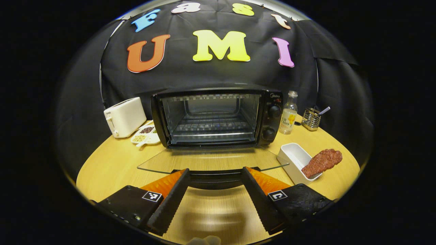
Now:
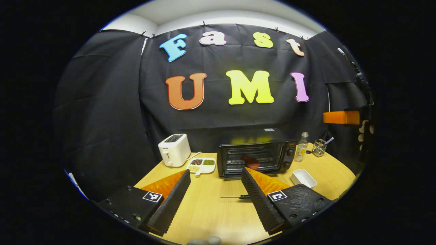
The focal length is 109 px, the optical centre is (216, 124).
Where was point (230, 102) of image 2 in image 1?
[194, 58]
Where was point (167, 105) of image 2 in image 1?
[124, 71]
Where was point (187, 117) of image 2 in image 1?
[144, 79]
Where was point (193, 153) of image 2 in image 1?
[148, 121]
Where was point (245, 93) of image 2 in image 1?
[214, 50]
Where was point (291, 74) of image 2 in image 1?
[273, 38]
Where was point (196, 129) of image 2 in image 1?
[153, 93]
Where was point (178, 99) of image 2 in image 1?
[137, 62]
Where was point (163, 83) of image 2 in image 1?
[125, 50]
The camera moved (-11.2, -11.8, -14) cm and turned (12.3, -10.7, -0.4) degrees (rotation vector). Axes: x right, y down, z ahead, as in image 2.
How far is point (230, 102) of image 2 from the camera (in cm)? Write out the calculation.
Match in image 1: (194, 58)
Lens distortion: too large to triangulate
Depth by eye ≈ 71.0 cm
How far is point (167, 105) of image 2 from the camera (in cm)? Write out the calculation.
Match in image 1: (124, 71)
Lens distortion: too large to triangulate
Depth by eye ≈ 70.7 cm
